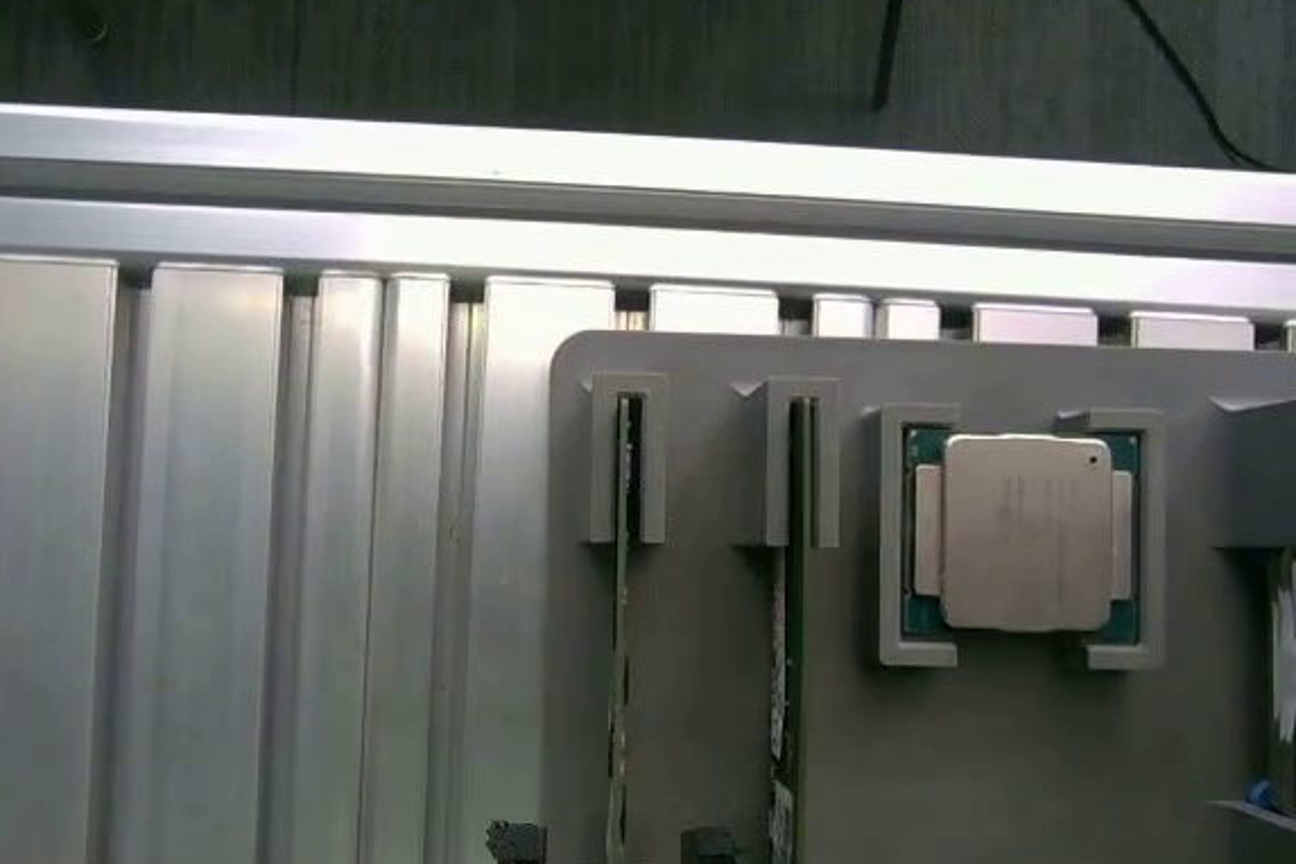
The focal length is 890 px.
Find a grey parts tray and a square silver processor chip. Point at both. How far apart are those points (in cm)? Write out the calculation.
Grey parts tray: at (1012, 795), depth: about 20.5 cm
Square silver processor chip: at (1027, 498), depth: about 19.4 cm
Gap across the image: about 6.9 cm
Depth gap = 20.5 - 19.4 = 1.1 cm
Straight-line distance = sqrt(gap across the image^2 + depth gap^2) = sqrt(6.9^2 + 1.1^2) = 7.0 cm
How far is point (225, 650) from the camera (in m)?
0.21
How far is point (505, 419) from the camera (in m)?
0.21
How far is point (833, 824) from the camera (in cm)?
20.3
